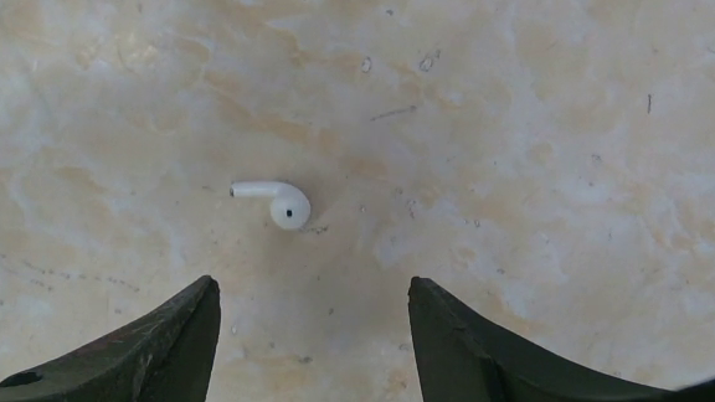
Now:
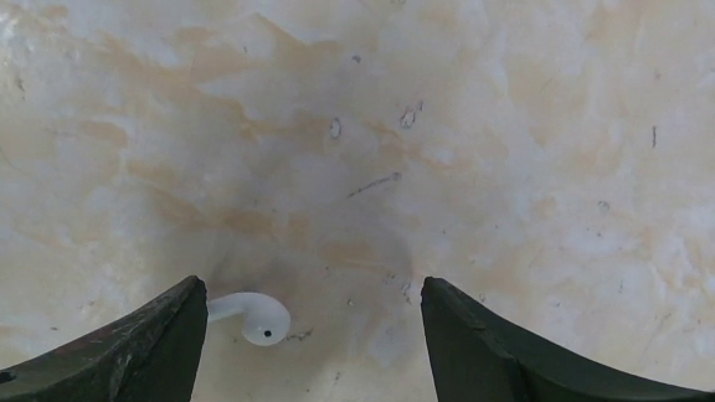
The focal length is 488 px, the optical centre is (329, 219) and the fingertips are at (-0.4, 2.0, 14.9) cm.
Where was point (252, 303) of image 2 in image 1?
[281, 191]
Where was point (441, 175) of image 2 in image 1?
[450, 113]
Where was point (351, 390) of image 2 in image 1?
[355, 285]
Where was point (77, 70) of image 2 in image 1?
[180, 1]
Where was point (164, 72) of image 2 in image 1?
[241, 9]
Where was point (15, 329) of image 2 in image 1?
[106, 189]
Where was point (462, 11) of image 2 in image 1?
out of view
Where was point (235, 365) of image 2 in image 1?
[262, 244]
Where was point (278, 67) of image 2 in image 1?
[327, 13]
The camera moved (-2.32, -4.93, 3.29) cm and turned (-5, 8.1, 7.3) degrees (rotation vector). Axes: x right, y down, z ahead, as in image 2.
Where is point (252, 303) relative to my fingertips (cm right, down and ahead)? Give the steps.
In image 1: (281, 191)
Lens distortion: small
Without the rotation = (281, 191) rotated by (5, -8.1, -7.3) degrees = (203, 158)
Disparity in y = 158 - 303 = -145 px
Pixels from centre = 158 - 219 = -61 px
Depth = (focal length * move down - pixels from centre * move ahead) / disparity = (488 * (-4.93) - (-61) * 3.29) / (-145) = (-2405.84 - (-200.69)) / (-145) = -2205.15 / (-145) = 15.2 cm
Right of the camera = (x - centre x) * depth / focal length = (252 - 329) * 15.2 / 488 = -2.4 cm
Down from the camera = (y - centre y) * depth / focal length = (303 - 219) * 15.2 / 488 = 2.6 cm
Offset = (right, down, depth) - fingertips = (-2.4, 2.6, 15.2) - (-0.4, 2.0, 14.9) = (-2.0, 0.6, 0.3) cm
Between the fingers? maybe
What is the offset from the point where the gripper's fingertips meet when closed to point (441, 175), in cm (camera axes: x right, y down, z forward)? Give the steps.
In image 1: (450, 113)
Lens distortion: small
Without the rotation = (450, 113) rotated by (5, -8.1, -7.3) degrees = (364, 60)
Disparity in y = 60 - 175 = -115 px
Pixels from centre = 60 - 219 = -159 px
Depth = (focal length * move down - pixels from centre * move ahead) / disparity = (488 * (-4.93) - (-159) * 3.29) / (-115) = (-2405.84 - (-523.11)) / (-115) = -1882.73 / (-115) = 16.4 cm
Right of the camera = (x - centre x) * depth / focal length = (441 - 329) * 16.4 / 488 = 3.8 cm
Down from the camera = (y - centre y) * depth / focal length = (175 - 219) * 16.4 / 488 = -1.5 cm
Offset = (right, down, depth) - fingertips = (3.8, -1.5, 16.4) - (-0.4, 2.0, 14.9) = (4.2, -3.5, 1.5) cm
Between the fingers? no
